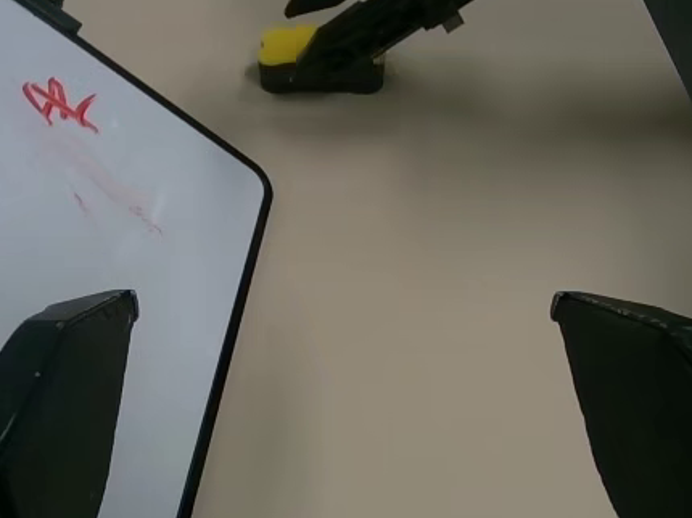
<question>Judging from the image, how far is point <201, 272> from point <250, 250>? Use m.</question>
<answer>~0.033 m</answer>
<question>What's the depth of point <201, 272> in this frame? Use m.</question>
<answer>~0.240 m</answer>
<question>How far away does point <8, 16> sit from the point where this was shot? Use m.</question>
<answer>~0.212 m</answer>
<question>Which object, point <5, 134> or point <250, 250>, has more distance to the camera?</question>
<answer>Point <250, 250></answer>
<question>Relative to the camera, is point <311, 115> nearer than point <39, 353>? (yes/no)</question>
<answer>No</answer>
